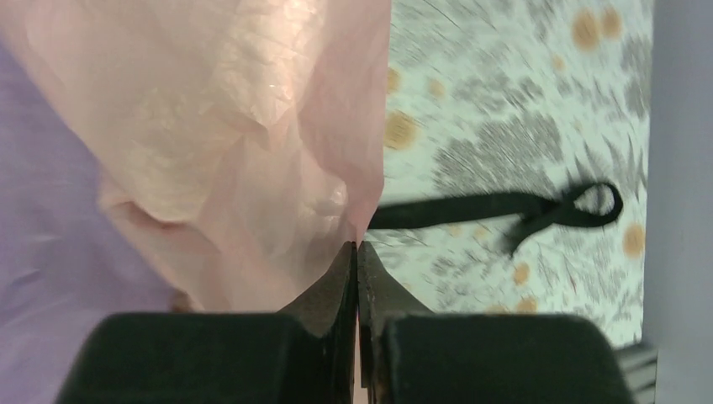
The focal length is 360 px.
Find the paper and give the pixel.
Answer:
(251, 126)

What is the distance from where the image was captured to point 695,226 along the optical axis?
0.401 metres

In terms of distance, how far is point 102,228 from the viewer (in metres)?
0.210

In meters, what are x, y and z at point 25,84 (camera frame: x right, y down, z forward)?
(-0.180, -0.065, 0.194)

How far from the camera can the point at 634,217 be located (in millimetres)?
411

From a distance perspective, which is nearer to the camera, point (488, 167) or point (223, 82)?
point (223, 82)

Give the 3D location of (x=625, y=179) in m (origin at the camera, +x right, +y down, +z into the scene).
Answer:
(0.297, -0.030, 0.401)

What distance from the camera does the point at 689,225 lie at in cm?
40.5

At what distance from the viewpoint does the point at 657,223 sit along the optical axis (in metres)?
0.427

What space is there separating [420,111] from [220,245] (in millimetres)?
183

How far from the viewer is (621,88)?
38.9 cm

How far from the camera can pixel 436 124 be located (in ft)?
0.984

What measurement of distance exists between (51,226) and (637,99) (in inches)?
21.18

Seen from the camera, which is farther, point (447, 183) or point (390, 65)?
point (447, 183)

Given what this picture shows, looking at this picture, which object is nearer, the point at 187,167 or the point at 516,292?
the point at 187,167

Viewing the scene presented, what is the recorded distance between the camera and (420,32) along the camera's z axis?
11.37 inches

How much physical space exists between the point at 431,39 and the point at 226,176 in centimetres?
19.7

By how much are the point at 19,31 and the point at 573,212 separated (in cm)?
44.1
